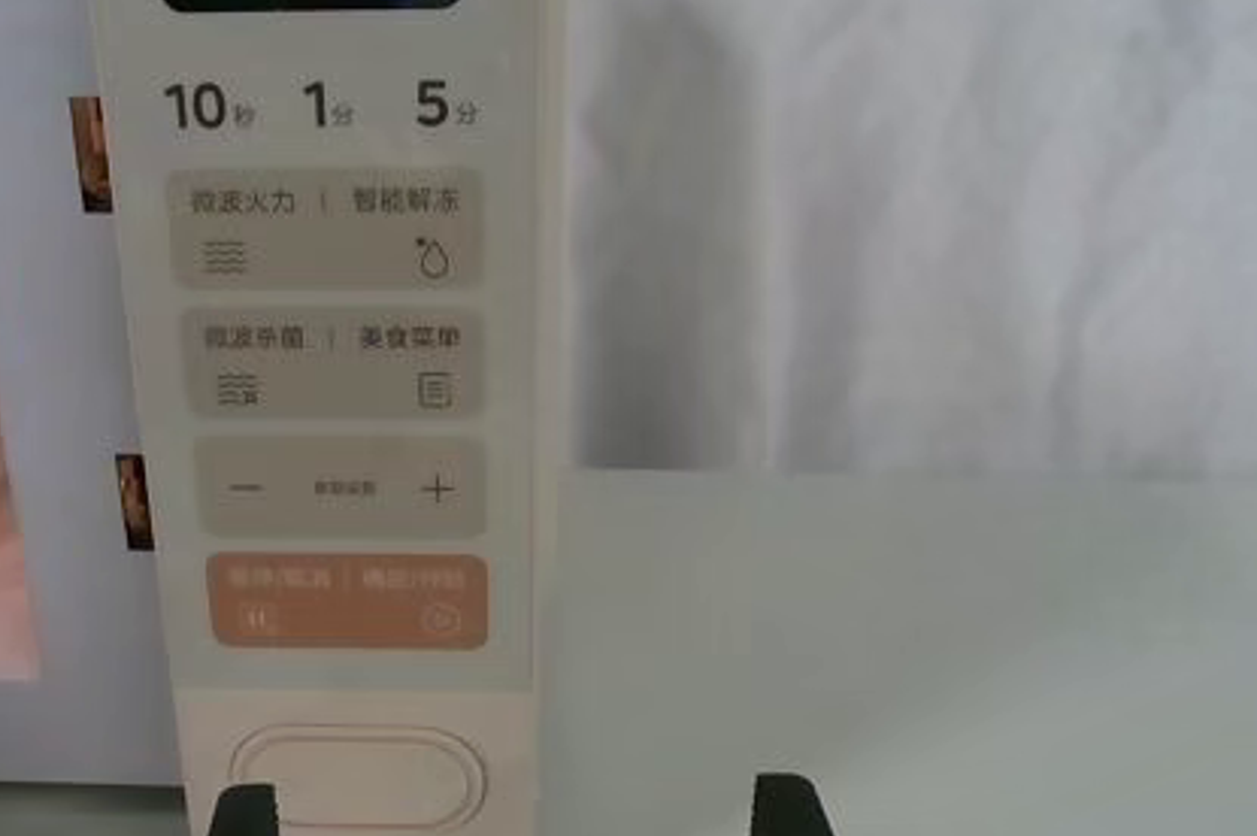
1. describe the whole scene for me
A close view of the front of a light-coloured microwave, with its touch controls and a rounded outline below them. To the right is a plain grey-green surface in front of a streaky whitish backdrop. Two dark gripper tips poke in at the bottom edge.
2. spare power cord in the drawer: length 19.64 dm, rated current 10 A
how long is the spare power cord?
The spare power cord is 19.64 dm long.
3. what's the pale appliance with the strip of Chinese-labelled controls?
a microwave oven
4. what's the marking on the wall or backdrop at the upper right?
It's whitish with soft, blurry grey streaks, a bit like marble.
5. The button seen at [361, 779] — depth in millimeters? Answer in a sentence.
The button seen at [361, 779] sits about 268mm away.
